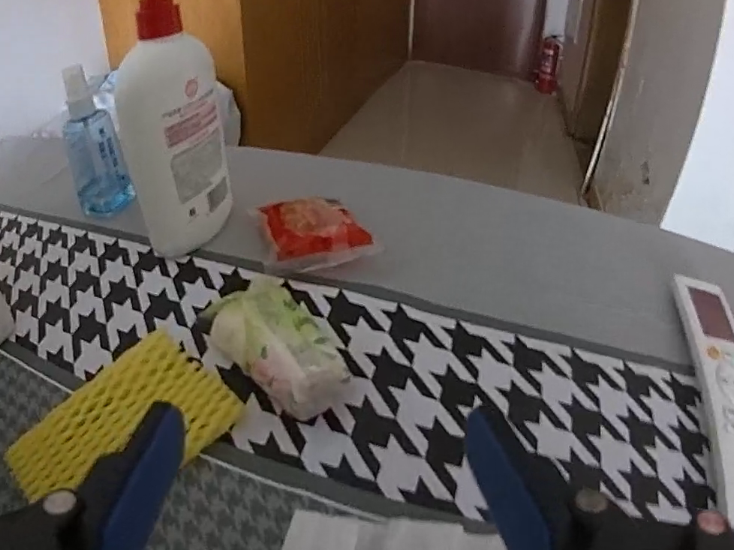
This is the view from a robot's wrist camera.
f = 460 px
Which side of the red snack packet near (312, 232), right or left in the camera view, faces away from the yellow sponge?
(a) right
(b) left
(a)
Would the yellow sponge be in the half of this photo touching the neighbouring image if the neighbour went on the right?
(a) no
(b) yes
(a)
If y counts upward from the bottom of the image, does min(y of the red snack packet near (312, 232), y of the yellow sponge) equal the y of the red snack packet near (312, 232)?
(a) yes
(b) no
(b)
